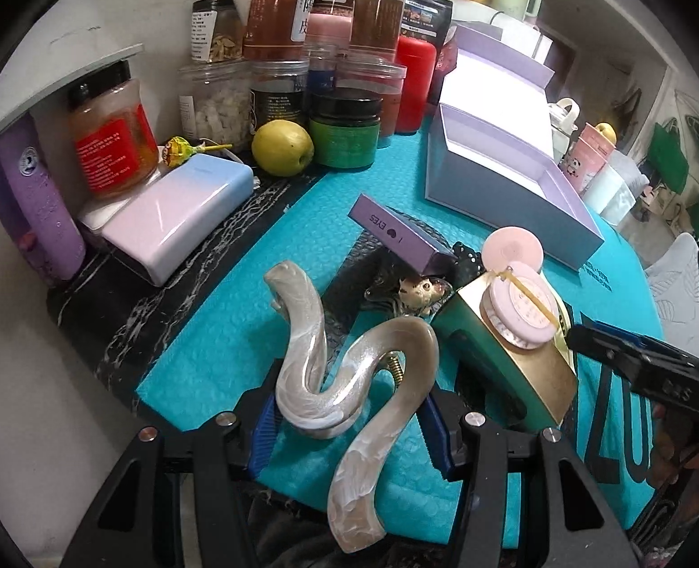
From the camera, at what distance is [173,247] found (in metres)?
0.150

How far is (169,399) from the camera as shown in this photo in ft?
0.373

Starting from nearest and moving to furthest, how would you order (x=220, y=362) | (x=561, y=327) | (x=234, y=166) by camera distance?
(x=220, y=362), (x=561, y=327), (x=234, y=166)

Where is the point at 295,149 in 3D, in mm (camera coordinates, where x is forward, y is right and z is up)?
(217, -47, 118)

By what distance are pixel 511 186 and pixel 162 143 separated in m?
0.364

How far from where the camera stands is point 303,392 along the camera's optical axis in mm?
88

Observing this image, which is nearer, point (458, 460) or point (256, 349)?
point (458, 460)

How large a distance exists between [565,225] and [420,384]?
265 millimetres

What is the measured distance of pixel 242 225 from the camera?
201 millimetres

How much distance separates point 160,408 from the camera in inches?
4.30

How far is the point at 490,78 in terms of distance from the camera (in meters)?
0.360

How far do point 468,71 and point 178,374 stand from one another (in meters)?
0.591

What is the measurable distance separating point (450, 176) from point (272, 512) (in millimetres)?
287

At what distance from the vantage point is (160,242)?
0.142 meters

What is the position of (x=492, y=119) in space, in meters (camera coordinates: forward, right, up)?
(0.348, 0.234, 0.273)

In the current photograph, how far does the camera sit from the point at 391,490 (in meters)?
0.106

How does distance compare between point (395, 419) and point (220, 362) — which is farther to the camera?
point (220, 362)

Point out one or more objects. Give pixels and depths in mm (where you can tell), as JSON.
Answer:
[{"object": "rubber band", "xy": [533, 299]}, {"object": "yellow-green fruit", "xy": [281, 148], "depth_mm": 214}, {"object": "pink round compact", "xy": [513, 253], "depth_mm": 177}, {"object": "green-and-gold box", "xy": [495, 381], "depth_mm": 135}, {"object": "pastel power bank", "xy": [178, 215], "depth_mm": 157}, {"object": "purple box marked EYES", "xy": [401, 234], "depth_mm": 129}]
